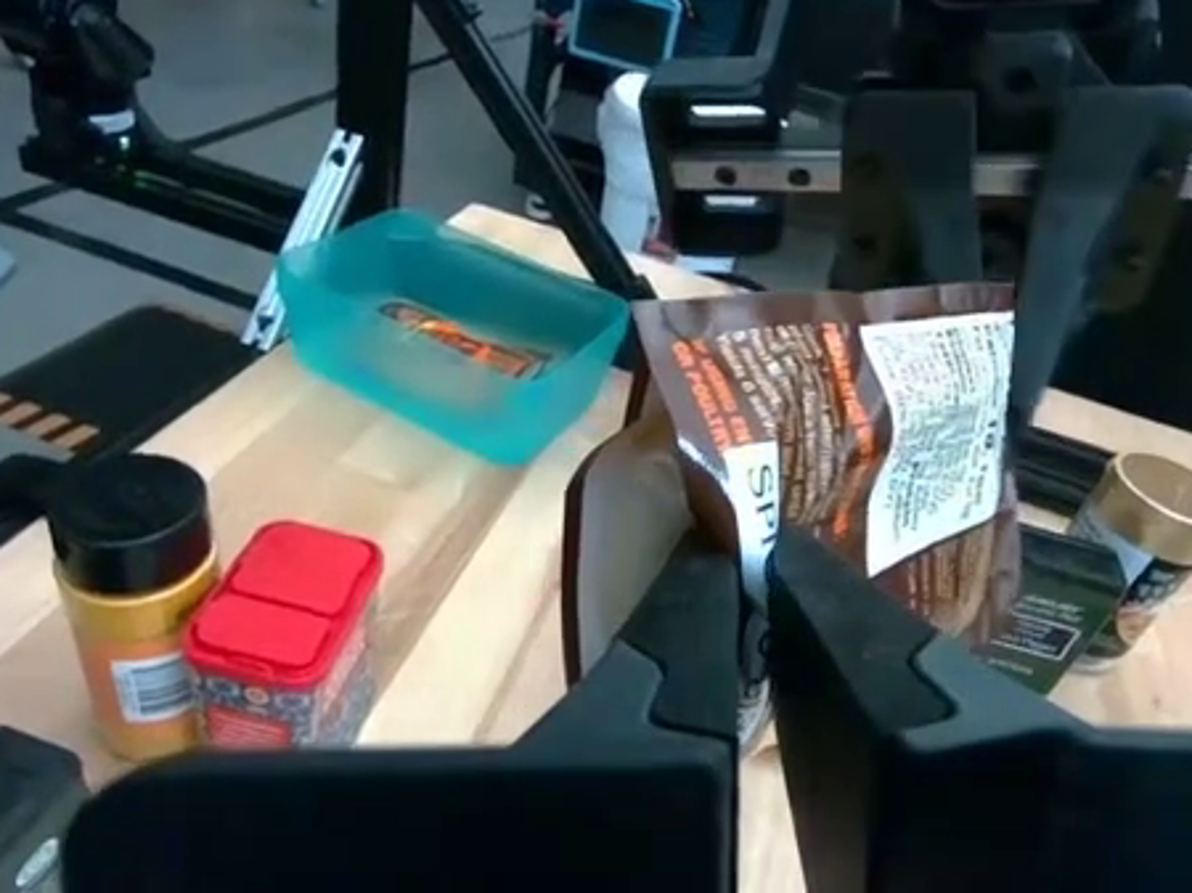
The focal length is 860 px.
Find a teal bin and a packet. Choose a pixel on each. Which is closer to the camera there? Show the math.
Teal bin: at (472, 300), depth ≈ 59.4 cm
Packet: at (838, 390), depth ≈ 11.9 cm
Compare the depths: 11.9 < 59.4
Closer to the camera: packet
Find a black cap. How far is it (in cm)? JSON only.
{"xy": [131, 507], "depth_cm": 26.5}
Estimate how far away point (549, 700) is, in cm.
37.1
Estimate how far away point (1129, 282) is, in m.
0.204
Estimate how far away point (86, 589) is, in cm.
26.2
